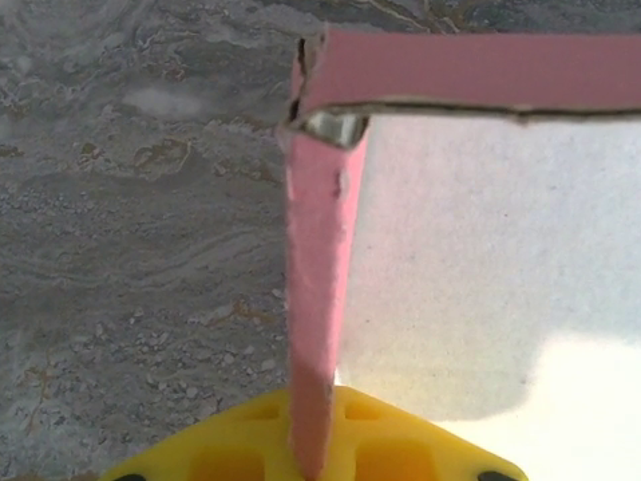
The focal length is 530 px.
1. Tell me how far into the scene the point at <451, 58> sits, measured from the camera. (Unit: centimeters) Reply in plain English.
The estimated depth of the point at <451, 58> from the camera is 5.8 cm.
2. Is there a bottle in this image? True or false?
false
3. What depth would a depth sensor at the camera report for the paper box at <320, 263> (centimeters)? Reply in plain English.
Measured from the camera, the paper box at <320, 263> is 5.0 cm away.
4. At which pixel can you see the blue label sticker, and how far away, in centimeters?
This photo doesn't show any blue label sticker.
